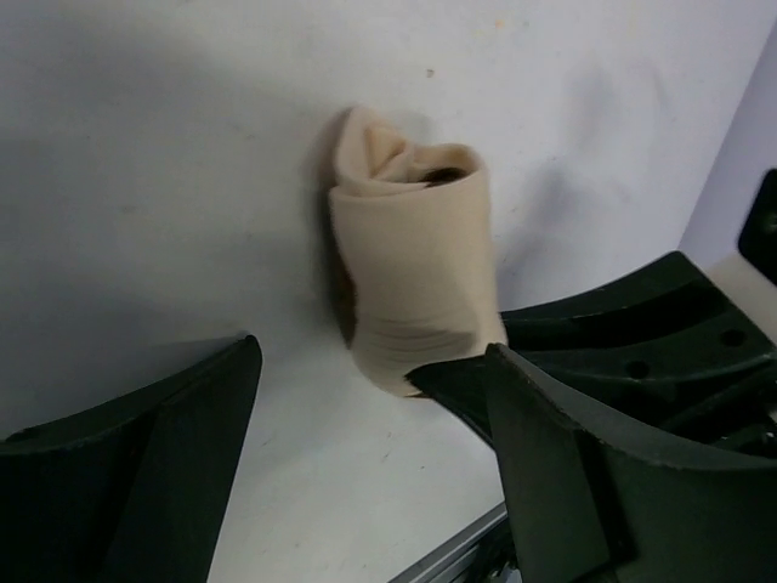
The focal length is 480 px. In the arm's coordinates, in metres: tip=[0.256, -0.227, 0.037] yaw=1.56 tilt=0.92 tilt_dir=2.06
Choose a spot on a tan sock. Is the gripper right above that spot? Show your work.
Tan sock: pixel (414, 237)
Where the gripper would land: (307, 318)
Gap right in the image ≈ 0.013 m
Gap up in the image ≈ 0.036 m
Image right, in the arm's axes = (cos(yaw), sin(yaw)) = (cos(1.56), sin(1.56)) = (0.011, 1.000)
Image up, in the arm's axes = (-sin(yaw), cos(yaw)) = (-1.000, 0.011)
Move = gap right × image right + gap up × image up = 0.013 × (0.011, 1.000) + 0.036 × (-1.000, 0.011) = (-0.036, 0.013) m
New position = tip + move = (0.256, -0.227) + (-0.036, 0.013) = (0.220, -0.214) m
Distance to move = √((-0.036)² + 0.013²) = 0.038 m
Lined up (within 0.02 m)? 0.038 ≥ 0.02, so no
